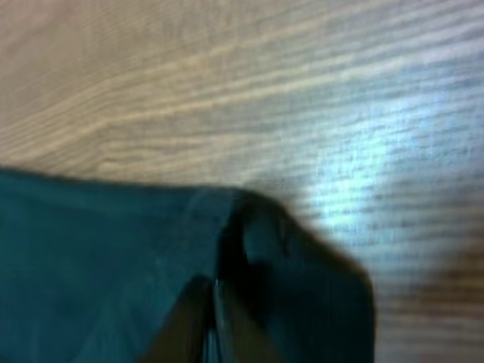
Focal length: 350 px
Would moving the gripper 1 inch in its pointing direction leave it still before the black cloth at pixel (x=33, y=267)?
Yes.

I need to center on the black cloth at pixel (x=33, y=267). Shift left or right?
left

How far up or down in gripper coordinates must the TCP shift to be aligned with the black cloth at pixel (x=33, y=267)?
6.6 cm down.

